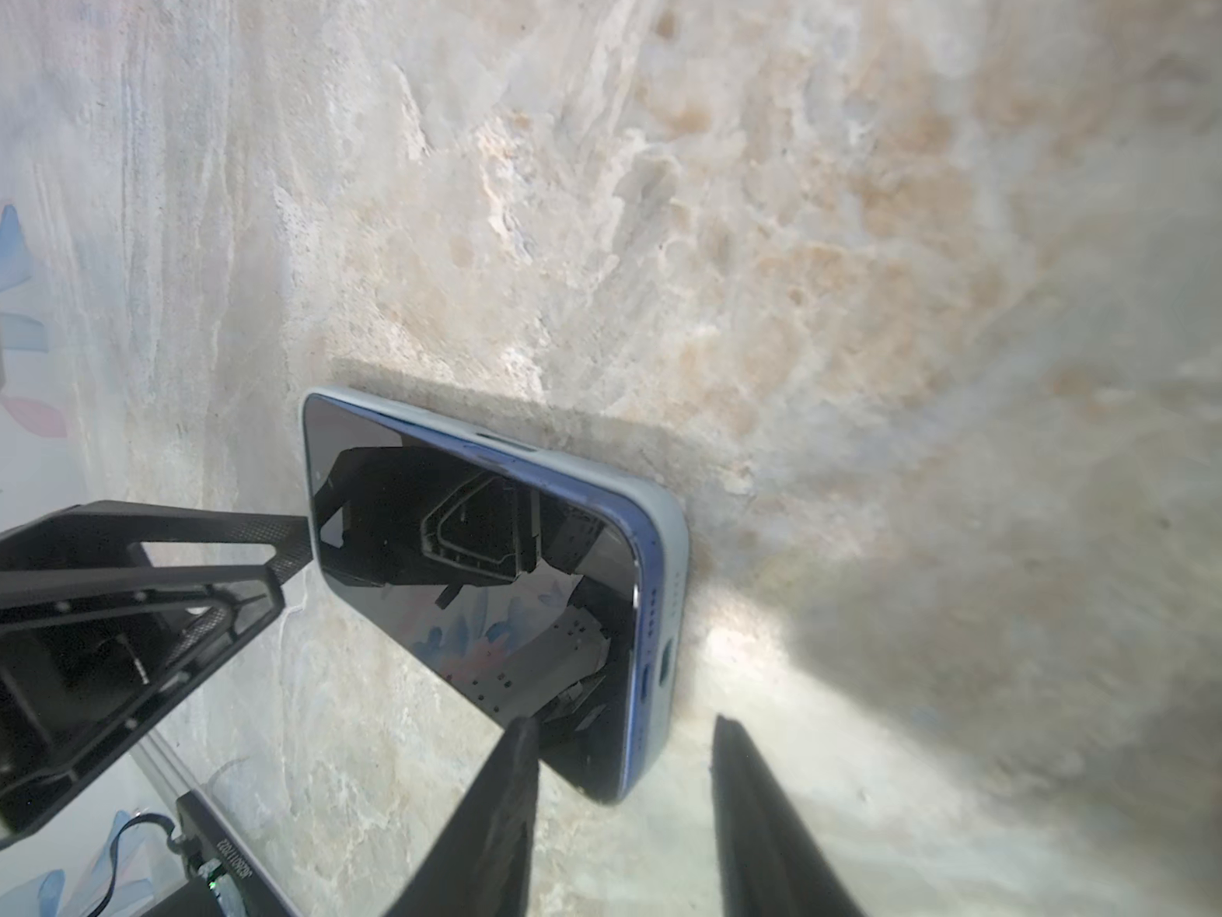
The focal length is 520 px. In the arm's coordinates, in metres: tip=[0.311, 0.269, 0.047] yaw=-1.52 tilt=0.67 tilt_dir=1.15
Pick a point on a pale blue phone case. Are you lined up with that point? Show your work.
Pale blue phone case: at (664, 521)
Where the gripper would land if lowered vertically: (699, 661)
Error right in the picture ≈ -0.004 m
Error up in the picture ≈ 0.033 m
Picture right, in the arm's axes = (cos(yaw), sin(yaw)) = (cos(-1.52), sin(-1.52)) = (0.051, -0.999)
Picture up, in the arm's axes = (-sin(yaw), cos(yaw)) = (0.999, 0.051)
Move = error right · picture right + error up · picture up = -0.004 · (0.051, -0.999) + 0.033 · (0.999, 0.051) = (0.033, 0.006) m
Goal = tip + move = (0.311, 0.269) + (0.033, 0.006) = (0.344, 0.275) m
Length of the move = √(0.033² + 0.006²) = 0.034 m
Lined up (within 0.02 m)? 0.034 ≥ 0.02, so no
